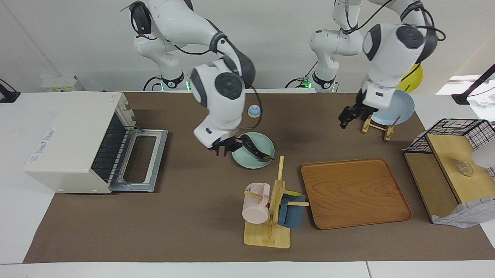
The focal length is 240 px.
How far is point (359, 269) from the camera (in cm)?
77.5
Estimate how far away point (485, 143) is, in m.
0.850
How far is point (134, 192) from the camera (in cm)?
91.1
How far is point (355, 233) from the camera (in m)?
0.842
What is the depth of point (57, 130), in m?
0.826
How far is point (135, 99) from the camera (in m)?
1.206
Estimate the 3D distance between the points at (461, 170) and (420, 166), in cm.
17.1
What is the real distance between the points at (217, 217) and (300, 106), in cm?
68.1
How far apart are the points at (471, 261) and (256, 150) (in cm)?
82.9
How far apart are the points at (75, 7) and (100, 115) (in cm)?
104.2
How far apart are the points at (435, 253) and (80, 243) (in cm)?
121.1
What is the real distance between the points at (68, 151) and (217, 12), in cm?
118.1
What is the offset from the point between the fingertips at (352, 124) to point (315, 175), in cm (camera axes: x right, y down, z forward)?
-9.3, 20.1, 12.3
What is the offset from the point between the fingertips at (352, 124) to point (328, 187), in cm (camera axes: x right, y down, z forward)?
-4.9, 24.4, 9.6
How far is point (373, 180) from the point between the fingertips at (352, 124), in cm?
28.8
